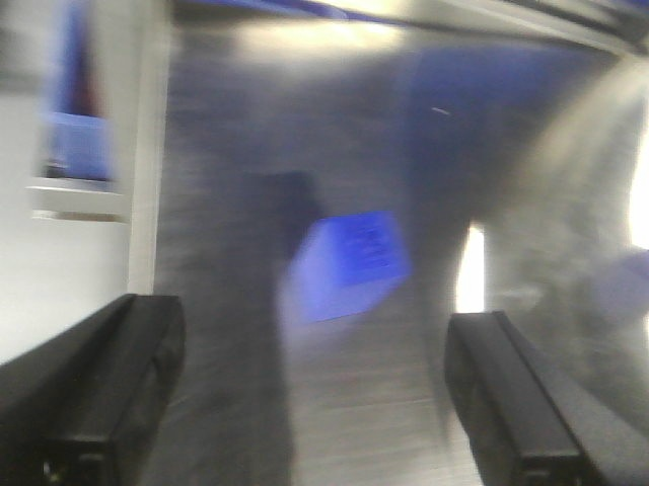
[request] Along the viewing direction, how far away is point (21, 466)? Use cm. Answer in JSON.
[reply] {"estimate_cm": 6.6}
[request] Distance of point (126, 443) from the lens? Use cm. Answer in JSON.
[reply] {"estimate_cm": 8.1}
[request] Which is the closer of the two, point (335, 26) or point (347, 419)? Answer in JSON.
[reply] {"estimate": "point (347, 419)"}
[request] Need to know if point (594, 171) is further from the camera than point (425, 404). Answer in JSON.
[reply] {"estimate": true}
